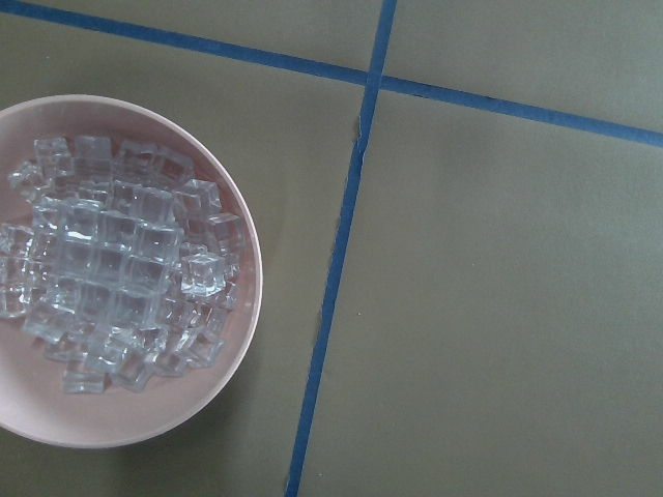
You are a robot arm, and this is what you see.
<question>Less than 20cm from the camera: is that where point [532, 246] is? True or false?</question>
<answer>false</answer>
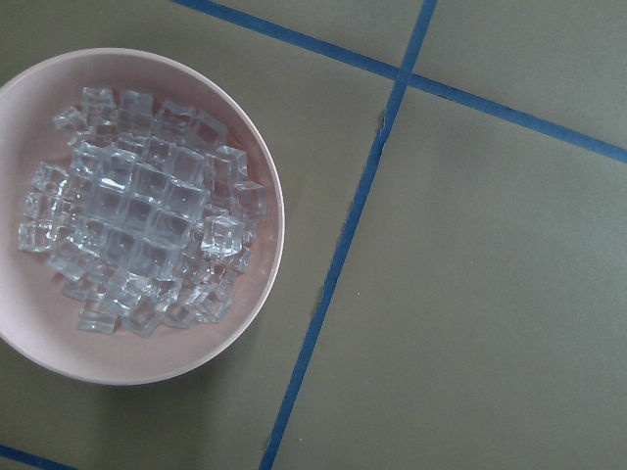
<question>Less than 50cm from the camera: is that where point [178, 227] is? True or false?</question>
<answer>true</answer>
